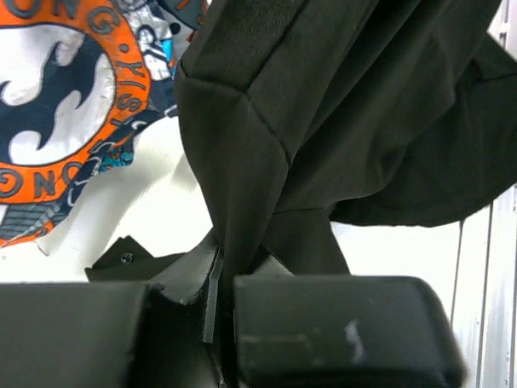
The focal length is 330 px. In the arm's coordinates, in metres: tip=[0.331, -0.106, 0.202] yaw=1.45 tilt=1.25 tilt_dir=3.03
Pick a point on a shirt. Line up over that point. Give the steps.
Shirt: pixel (253, 192)
Spot straight below the gripper: (251, 275)
Offset right in the picture: about 0.010 m
Offset up in the picture: about -0.002 m
Picture right, in the arm's axes = (cos(yaw), sin(yaw)) = (cos(1.45), sin(1.45)) = (0.121, 0.993)
Picture up, in the arm's axes = (-sin(yaw), cos(yaw)) = (-0.993, 0.121)
Move = offset right * picture right + offset up * picture up = 0.010 * (0.121, 0.993) + (-0.002) * (-0.993, 0.121) = (0.003, 0.010) m
New position = tip + move = (0.331, -0.106) + (0.003, 0.010) = (0.334, -0.096) m
Length of the move = sqrt(0.003^2 + 0.010^2) = 0.010 m
Lined up to begin with (within 0.02 m)? 0.010 < 0.02, so yes
